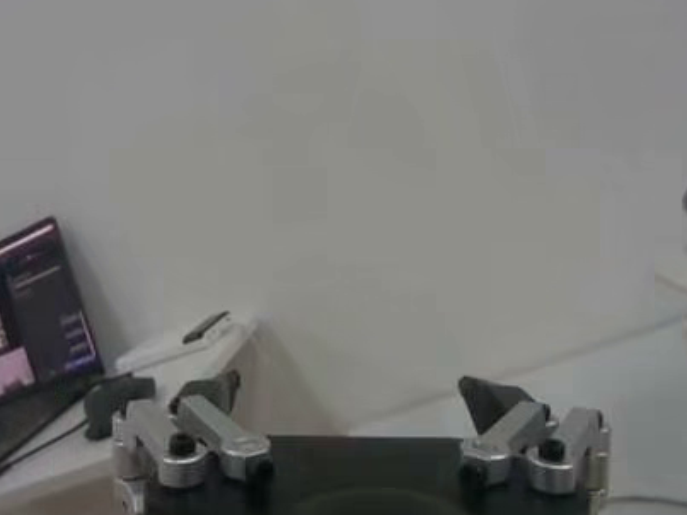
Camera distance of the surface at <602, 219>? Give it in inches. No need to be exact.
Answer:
About 28in.
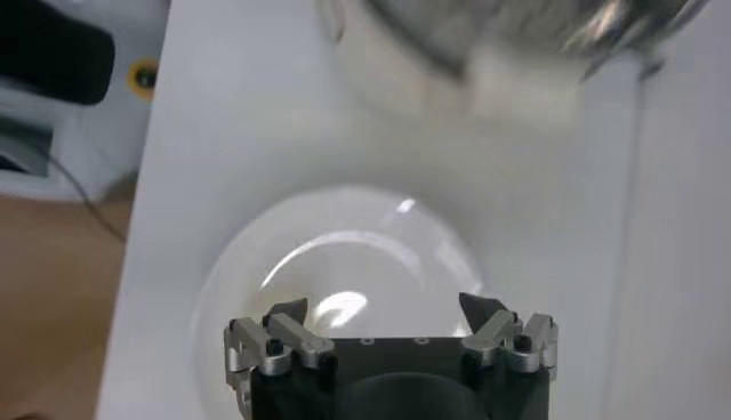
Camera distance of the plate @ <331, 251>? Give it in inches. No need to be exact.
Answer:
About 16in.
